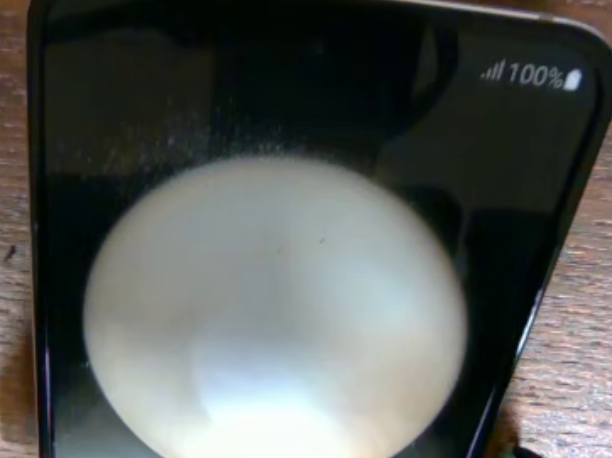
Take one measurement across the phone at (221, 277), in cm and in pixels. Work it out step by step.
True size ≈ 7.6 cm
Edge pixels: (34, 277), (546, 277)
Size in the image = 546 - 34 = 512 px
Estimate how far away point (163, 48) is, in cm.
6.8
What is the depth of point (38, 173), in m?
0.08
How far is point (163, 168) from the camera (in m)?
0.07
